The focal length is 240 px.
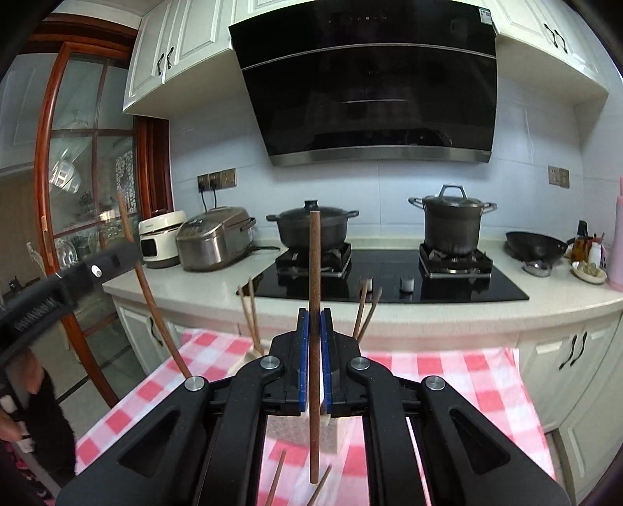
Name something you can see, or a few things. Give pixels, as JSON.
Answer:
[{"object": "checked tablecloth", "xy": [448, 374]}]

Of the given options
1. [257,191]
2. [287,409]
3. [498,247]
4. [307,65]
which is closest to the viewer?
[287,409]

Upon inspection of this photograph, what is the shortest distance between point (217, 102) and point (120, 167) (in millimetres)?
703

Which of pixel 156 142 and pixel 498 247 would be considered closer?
pixel 498 247

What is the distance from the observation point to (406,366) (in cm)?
43.9

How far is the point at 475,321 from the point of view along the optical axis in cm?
40.4

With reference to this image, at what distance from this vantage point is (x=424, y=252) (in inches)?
27.97

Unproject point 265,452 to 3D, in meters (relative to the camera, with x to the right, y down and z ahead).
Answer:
(-0.073, 0.297, 0.273)

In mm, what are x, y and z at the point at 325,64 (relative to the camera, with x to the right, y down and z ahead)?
(41, -633, 598)

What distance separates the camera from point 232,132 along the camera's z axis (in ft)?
3.40

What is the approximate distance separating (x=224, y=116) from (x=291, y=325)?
3.559ft

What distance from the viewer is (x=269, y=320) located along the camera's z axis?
0.53m

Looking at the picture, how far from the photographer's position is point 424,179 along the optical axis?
884mm

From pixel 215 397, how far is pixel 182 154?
4.776ft

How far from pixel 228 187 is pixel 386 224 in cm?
77.8

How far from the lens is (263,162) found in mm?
1044

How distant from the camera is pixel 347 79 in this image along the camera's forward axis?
2.068ft
